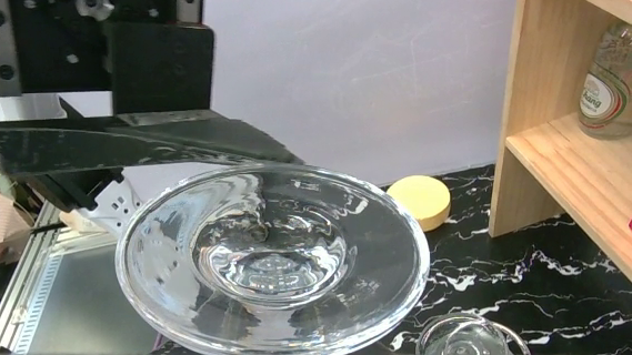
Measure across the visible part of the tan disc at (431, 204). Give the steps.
Physical size ~ 10.3 cm
Opposite edges: (405, 178), (446, 219)
Size in pixels = sqrt((446 - 405)**2 + (219 - 178)**2) = 58 px
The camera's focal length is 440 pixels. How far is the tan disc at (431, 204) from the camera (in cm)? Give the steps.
Distance = focal length * physical size / size in pixels = 440 * 10.3 / 58 = 78.1 cm
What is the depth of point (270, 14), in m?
0.635
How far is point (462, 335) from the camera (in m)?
0.286
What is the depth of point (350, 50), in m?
0.679
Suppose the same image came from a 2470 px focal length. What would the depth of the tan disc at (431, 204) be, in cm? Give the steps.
Distance = focal length * physical size / size in pixels = 2470 * 10.3 / 58 = 438.6 cm
